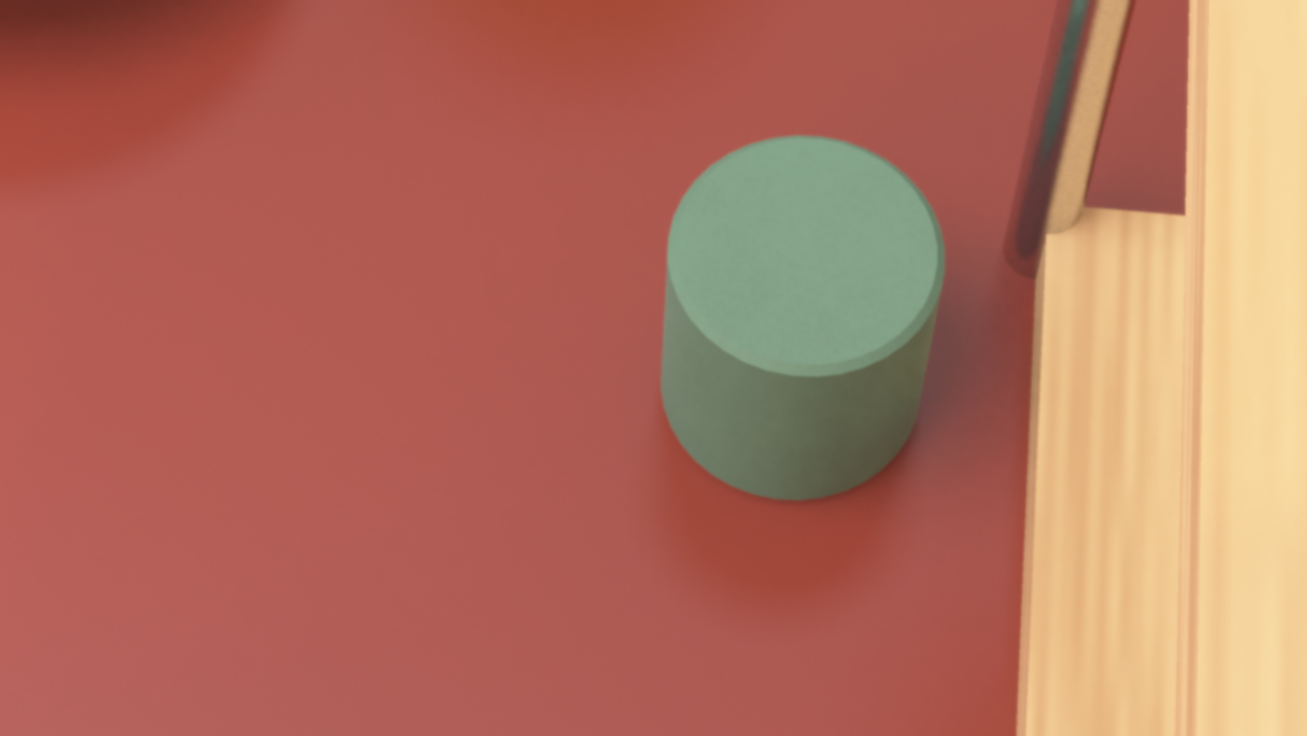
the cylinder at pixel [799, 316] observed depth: 488 mm
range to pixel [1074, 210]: 522 mm
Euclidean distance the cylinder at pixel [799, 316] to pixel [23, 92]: 137 mm
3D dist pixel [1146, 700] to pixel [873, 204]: 78 mm
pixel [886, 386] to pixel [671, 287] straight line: 33 mm
